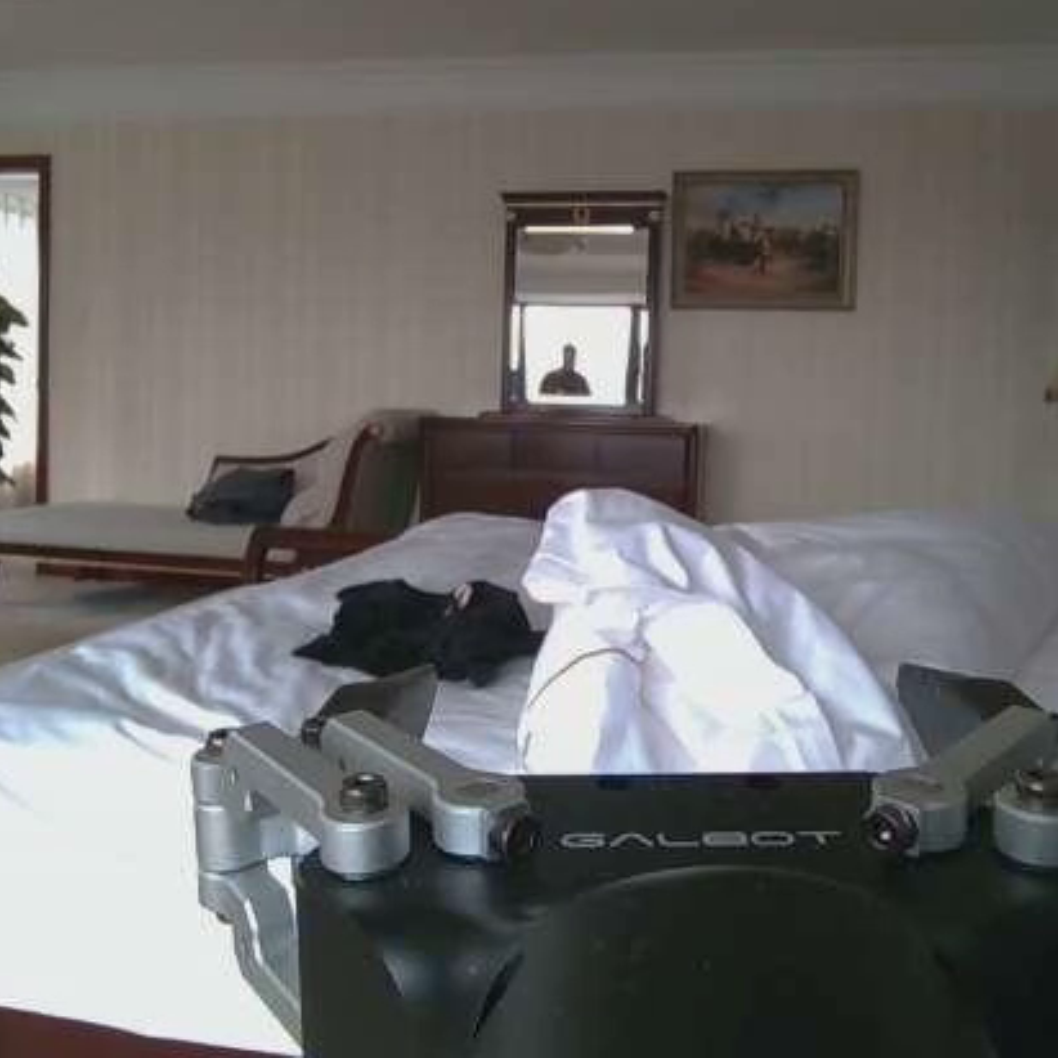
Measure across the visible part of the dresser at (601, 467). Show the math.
Physical span ~ 115.7 cm
Endpoints: (423, 467), (701, 467)
Span in pixels = 701 - 423 = 278 px
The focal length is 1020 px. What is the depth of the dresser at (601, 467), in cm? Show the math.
Depth = focal length * physical span / span in pixels = 1020 * 115.7 / 278 = 424.5 cm
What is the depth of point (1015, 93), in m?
4.26
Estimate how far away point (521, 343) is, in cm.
460.6
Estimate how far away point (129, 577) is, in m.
4.84
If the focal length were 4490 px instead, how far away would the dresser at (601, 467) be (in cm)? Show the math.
Depth = focal length * physical span / span in pixels = 4490 * 115.7 / 278 = 1868.7 cm
